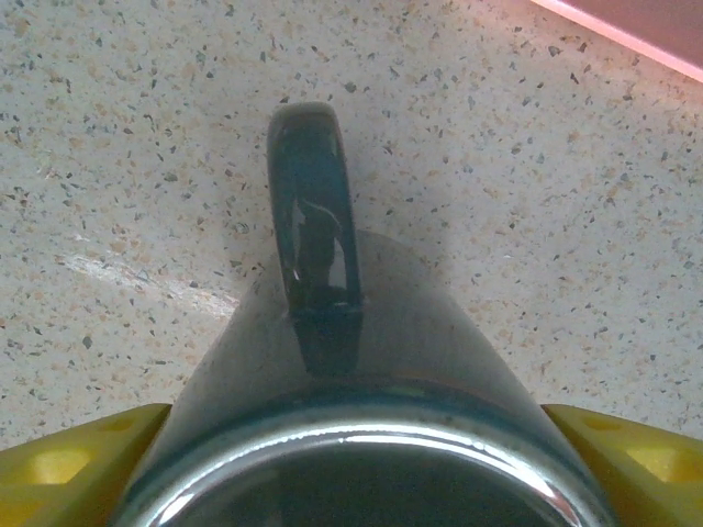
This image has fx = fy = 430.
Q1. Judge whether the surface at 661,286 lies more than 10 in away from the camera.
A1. No.

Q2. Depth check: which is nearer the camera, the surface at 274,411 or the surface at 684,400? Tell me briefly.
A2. The surface at 274,411, by the look of it.

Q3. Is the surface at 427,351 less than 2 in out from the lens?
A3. No.

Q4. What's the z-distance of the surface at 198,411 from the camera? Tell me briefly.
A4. Close to 2.4 in.

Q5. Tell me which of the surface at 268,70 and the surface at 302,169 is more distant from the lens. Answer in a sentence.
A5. The surface at 268,70 is further.

